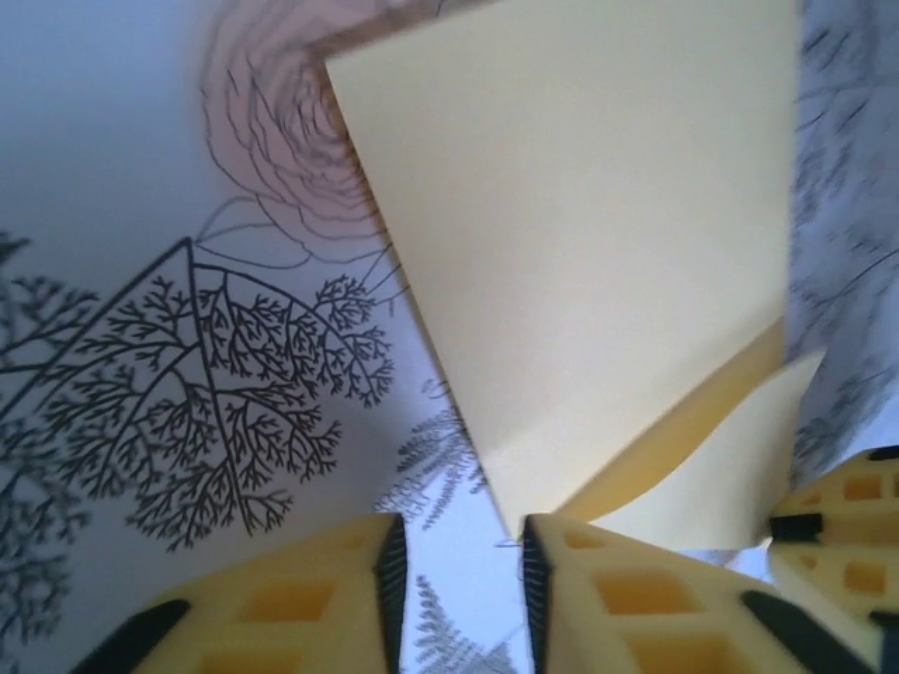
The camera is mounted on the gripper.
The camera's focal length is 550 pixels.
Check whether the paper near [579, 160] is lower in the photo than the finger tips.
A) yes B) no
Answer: B
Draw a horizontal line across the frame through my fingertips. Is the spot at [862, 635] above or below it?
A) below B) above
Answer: A
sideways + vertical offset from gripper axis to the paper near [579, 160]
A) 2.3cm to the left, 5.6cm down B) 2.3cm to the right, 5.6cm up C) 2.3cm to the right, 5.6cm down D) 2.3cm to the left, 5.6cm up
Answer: B
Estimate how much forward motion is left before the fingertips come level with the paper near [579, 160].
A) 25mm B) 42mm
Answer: B
